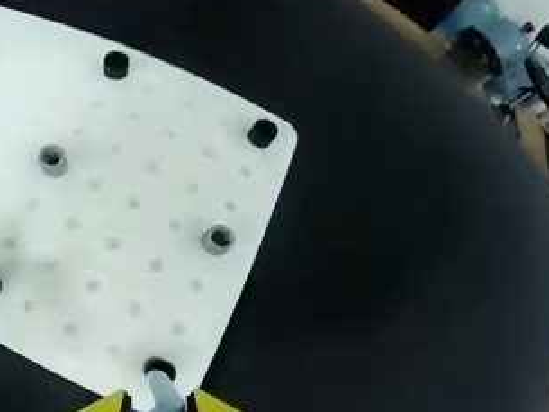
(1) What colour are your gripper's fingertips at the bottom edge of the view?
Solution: Yellow
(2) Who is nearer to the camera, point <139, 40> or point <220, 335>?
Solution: point <220, 335>
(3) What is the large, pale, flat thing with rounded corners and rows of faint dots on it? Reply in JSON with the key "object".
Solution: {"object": "board"}
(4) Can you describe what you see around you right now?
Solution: I'm looking at a flat panel dotted with faint marks, with several short, round peg-like pieces or holes on it, lying on a dark surface. My gripper is at the bottom edge, by a pale greyish object. In the top right corner there is a blurry, cluttered background.
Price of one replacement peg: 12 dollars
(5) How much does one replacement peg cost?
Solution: 12 dollars
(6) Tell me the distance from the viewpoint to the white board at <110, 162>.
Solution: 0.161 m
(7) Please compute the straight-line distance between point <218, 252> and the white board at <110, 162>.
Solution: 0.064 m
